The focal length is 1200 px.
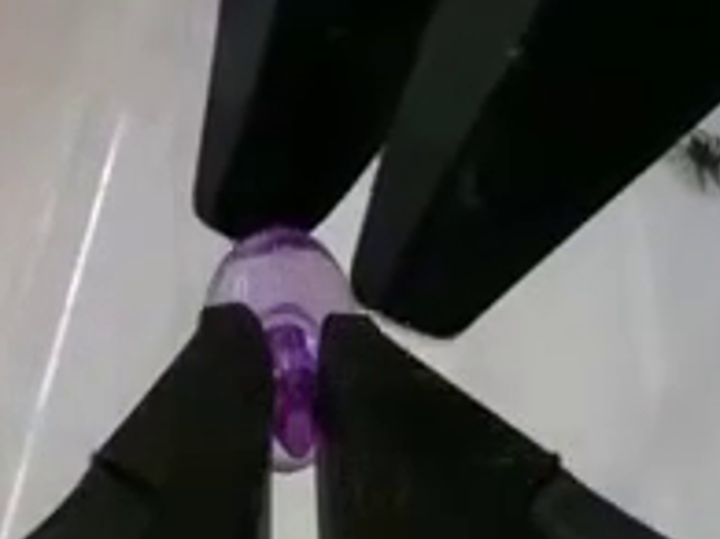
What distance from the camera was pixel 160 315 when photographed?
41.1cm

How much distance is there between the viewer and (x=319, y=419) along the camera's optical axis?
9.4cm

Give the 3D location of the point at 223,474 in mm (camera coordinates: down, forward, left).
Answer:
(13, 75, 9)

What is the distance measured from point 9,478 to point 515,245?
29.8 centimetres

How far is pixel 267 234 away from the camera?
11.4cm

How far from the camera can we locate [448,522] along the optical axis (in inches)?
2.79

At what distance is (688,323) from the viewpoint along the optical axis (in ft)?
1.501

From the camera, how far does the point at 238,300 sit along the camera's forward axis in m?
0.108

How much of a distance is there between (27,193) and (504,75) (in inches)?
14.44

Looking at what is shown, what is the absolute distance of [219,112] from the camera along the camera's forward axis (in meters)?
0.112

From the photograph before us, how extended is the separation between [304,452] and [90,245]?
341 millimetres

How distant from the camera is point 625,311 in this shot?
45.4 cm

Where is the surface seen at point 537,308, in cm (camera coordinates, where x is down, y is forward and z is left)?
(1.3, 44.7, -6.1)

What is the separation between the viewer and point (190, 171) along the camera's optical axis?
1.488 ft

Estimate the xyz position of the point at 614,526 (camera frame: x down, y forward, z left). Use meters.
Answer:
(0.014, 0.072, -0.014)
